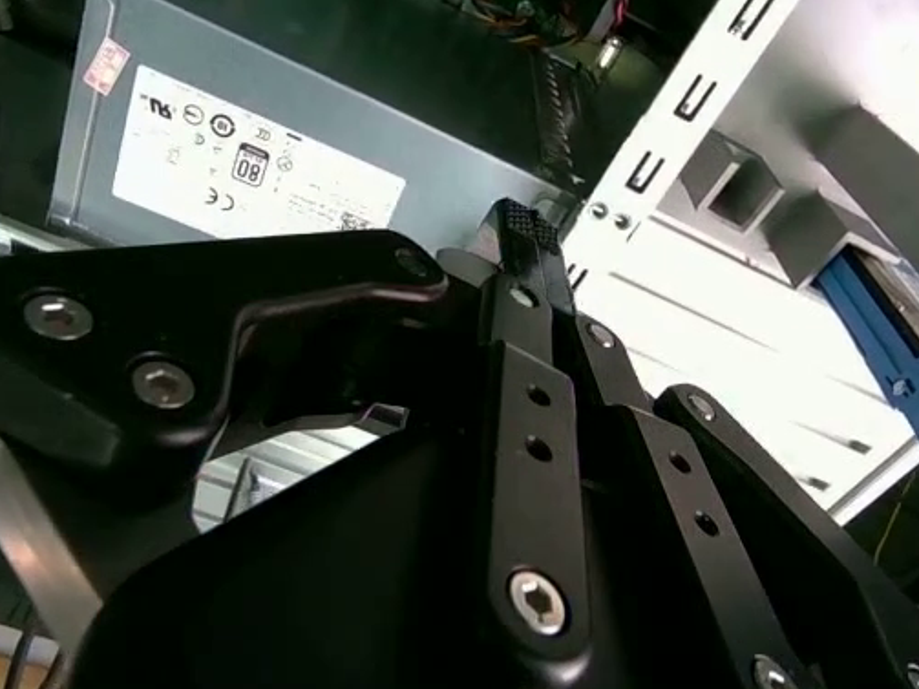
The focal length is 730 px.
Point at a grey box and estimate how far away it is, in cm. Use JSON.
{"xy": [327, 48], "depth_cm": 20.8}
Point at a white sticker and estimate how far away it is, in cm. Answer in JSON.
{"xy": [207, 165], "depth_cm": 20.6}
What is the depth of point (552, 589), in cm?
6.7
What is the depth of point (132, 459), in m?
0.067
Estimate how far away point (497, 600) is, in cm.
6.2
